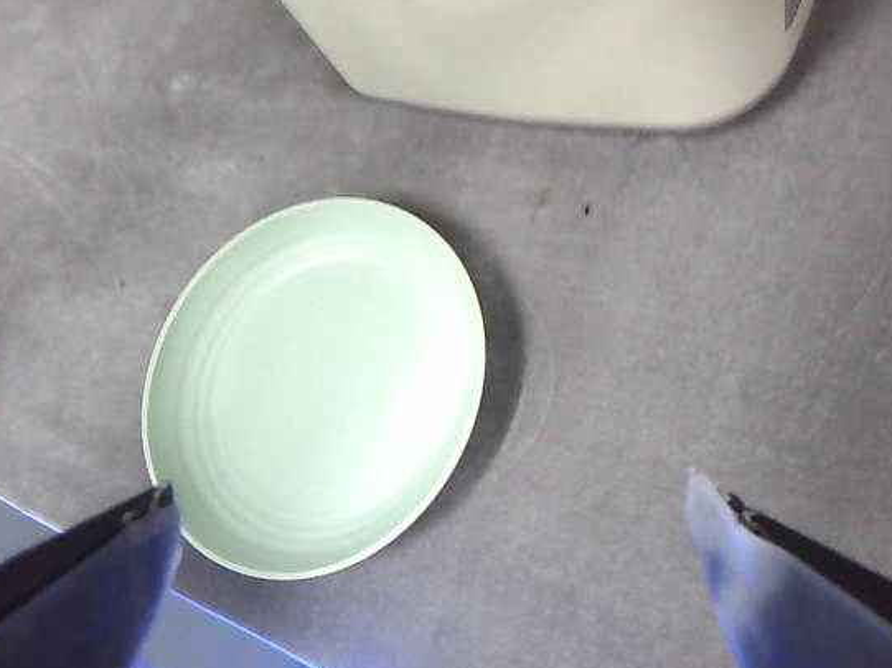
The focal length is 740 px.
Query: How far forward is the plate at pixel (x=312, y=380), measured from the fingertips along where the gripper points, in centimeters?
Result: approx. 25.0 cm
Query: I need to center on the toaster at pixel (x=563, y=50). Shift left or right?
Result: right
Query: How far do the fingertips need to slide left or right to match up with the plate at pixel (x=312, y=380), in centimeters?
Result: 6.8 cm left
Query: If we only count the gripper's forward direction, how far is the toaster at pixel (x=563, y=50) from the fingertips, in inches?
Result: approx. 8.8 in
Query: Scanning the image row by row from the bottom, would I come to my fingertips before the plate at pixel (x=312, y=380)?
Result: yes
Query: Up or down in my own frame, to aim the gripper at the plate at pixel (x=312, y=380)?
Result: down
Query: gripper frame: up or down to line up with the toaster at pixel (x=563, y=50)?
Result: up
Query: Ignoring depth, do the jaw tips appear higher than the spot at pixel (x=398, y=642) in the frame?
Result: yes
